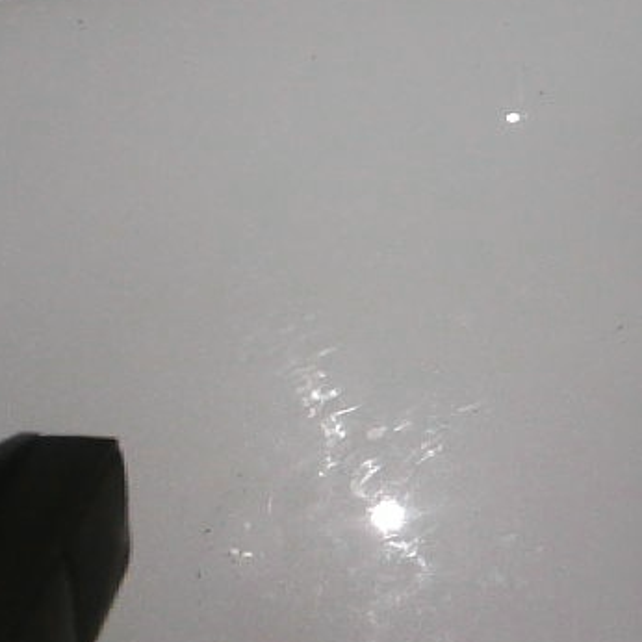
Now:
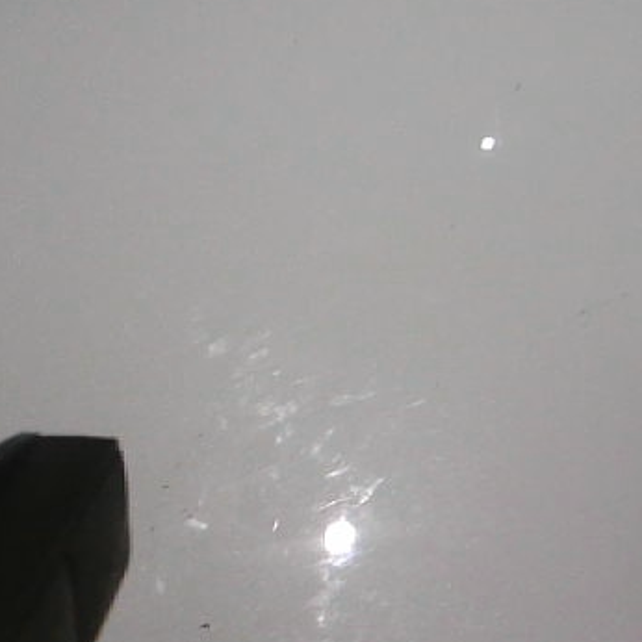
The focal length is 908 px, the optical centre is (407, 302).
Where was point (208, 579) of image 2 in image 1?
[255, 623]
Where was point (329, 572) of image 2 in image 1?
[376, 612]
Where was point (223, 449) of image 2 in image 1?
[263, 487]
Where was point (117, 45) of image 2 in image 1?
[137, 68]
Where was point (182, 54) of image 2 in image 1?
[202, 75]
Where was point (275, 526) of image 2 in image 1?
[319, 565]
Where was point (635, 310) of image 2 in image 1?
out of view
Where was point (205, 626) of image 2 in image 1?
out of view
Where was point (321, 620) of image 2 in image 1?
out of view
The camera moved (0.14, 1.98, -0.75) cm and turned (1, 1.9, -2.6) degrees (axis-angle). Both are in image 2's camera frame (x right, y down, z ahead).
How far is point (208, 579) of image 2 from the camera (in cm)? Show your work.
Match in image 1: (255, 623)
Lens distortion: small
With the camera's turn undone = (255, 623) rotated by (-1, -1.9, 2.6) degrees = (208, 635)
Shift in y = 635 − 579 = 56 px
Pixels from centre = 635 − 302 = 333 px
Depth = (focal length × move down − pixels from centre × move ahead) / shift = (908 × 1.98 − 333 × (-0.75)) / 56 = (1797.84 − (-249.75)) / 56 = 2047.59 / 56 = 36.6 cm
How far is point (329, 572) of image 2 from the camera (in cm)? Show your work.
Match in image 1: (376, 612)
Lens distortion: small
With the camera's turn undone = (376, 612) rotated by (-1, -1.9, 2.6) degrees = (331, 628)
Shift in y = 628 − 572 = 56 px
Pixels from centre = 628 − 302 = 326 px
Depth = (focal length × move down − pixels from centre × move ahead) / shift = (908 × 1.98 − 326 × (-0.75)) / 56 = (1797.84 − (-244.5)) / 56 = 2042.34 / 56 = 36.5 cm
